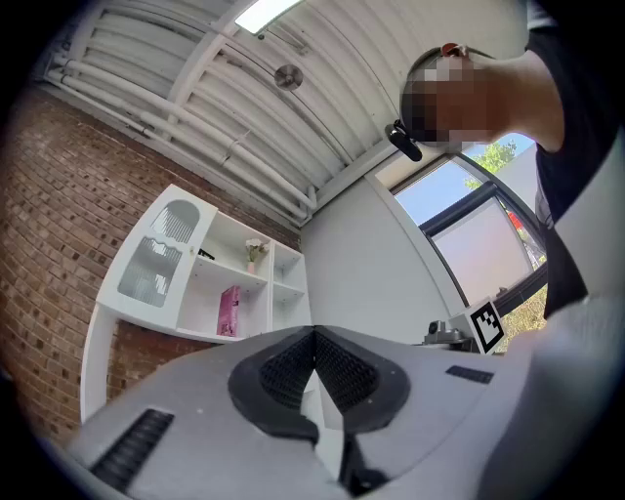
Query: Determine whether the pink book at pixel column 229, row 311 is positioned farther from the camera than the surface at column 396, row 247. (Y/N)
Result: N
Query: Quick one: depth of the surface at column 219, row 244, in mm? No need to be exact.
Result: about 932 millimetres
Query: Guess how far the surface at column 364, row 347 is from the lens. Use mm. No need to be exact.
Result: about 71 millimetres
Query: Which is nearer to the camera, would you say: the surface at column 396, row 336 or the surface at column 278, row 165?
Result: the surface at column 396, row 336
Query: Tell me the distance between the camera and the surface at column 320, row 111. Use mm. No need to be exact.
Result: about 1210 millimetres
